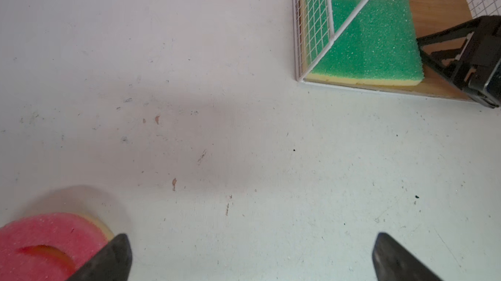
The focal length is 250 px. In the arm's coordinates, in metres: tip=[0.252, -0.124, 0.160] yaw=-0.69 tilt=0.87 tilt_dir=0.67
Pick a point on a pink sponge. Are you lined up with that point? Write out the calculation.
Pink sponge: at (10, 266)
Spot straight below the gripper: (212, 228)
Offset right in the picture ≈ -0.137 m
Offset up in the picture ≈ -0.019 m
Picture right, in the arm's axes = (cos(yaw), sin(yaw)) = (cos(-0.69), sin(-0.69)) = (0.771, -0.637)
Picture up, in the arm's axes = (-sin(yaw), cos(yaw)) = (0.637, 0.771)
Move = offset right × picture right + offset up × picture up = -0.137 × (0.771, -0.637) + (-0.019) × (0.637, 0.771) = (-0.118, 0.073) m
Target = tip + move = (0.252, -0.124) + (-0.118, 0.073) = (0.134, -0.051) m
Length of the move = √((-0.118)² + 0.073²) = 0.139 m
Lined up (within 0.02 m)? 0.139 ≥ 0.02, so no
